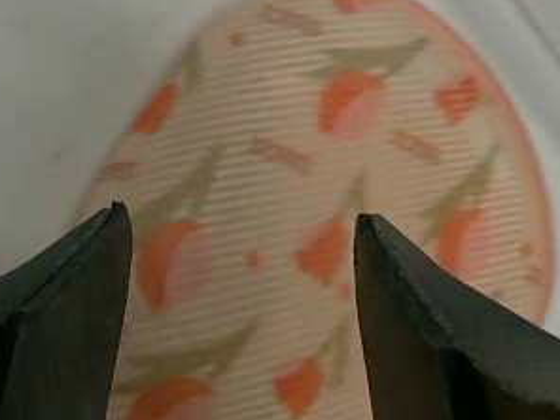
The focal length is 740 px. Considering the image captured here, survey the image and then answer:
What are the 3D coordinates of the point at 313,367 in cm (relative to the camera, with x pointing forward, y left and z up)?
(26.2, -1.1, -5.4)

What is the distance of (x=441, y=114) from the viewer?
10.98 inches

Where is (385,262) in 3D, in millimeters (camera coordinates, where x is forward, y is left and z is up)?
(121, -17, -8)

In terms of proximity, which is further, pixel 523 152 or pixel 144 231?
pixel 523 152

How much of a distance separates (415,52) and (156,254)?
4.80 inches

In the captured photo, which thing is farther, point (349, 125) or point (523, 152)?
point (523, 152)

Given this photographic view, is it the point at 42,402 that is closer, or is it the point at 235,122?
the point at 42,402

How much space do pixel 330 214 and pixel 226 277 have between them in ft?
0.139

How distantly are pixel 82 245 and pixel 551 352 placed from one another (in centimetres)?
7.3

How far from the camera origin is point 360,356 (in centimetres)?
27.2

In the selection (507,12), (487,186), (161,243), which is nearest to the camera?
(161,243)

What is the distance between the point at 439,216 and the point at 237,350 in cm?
9.1

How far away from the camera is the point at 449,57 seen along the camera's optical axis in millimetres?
282

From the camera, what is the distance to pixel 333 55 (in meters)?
0.261

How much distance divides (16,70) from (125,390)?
0.107 meters

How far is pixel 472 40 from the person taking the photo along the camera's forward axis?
0.364 metres

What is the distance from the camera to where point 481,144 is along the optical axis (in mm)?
285

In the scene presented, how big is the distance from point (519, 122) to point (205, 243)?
143 mm

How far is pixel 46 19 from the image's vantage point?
0.238 metres

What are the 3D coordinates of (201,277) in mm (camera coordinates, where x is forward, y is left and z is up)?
(242, 25, -21)

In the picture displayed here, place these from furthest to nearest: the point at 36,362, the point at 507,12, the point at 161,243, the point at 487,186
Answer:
1. the point at 507,12
2. the point at 487,186
3. the point at 161,243
4. the point at 36,362

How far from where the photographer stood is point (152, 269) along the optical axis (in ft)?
0.778

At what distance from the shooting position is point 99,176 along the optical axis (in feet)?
0.820
